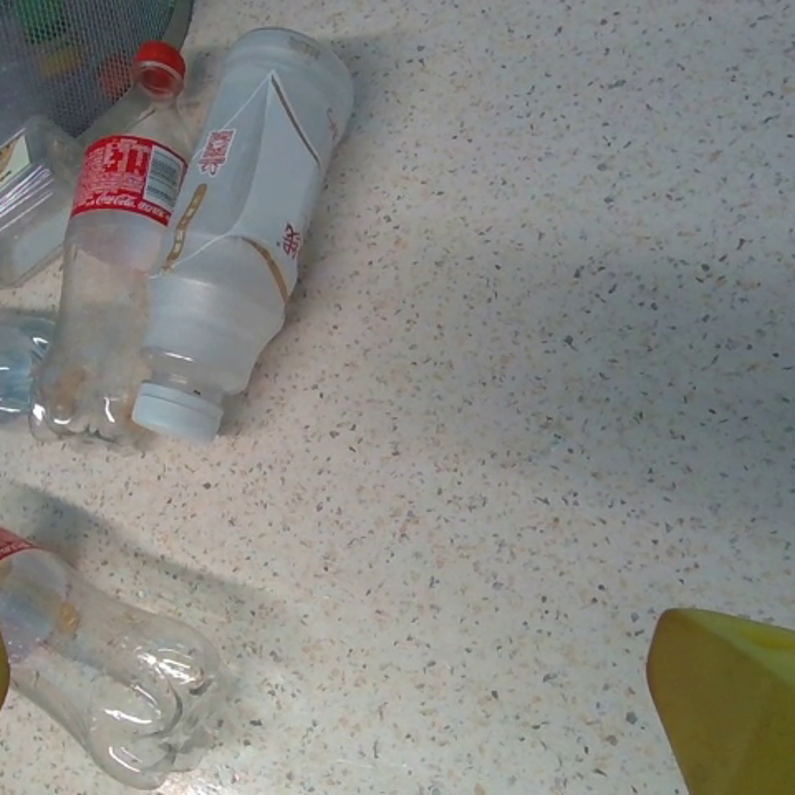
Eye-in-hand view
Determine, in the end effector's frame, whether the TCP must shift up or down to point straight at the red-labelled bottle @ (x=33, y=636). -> Shift down.
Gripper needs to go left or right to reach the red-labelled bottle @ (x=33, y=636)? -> left
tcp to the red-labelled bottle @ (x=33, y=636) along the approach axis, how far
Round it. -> It's 0.13 metres.
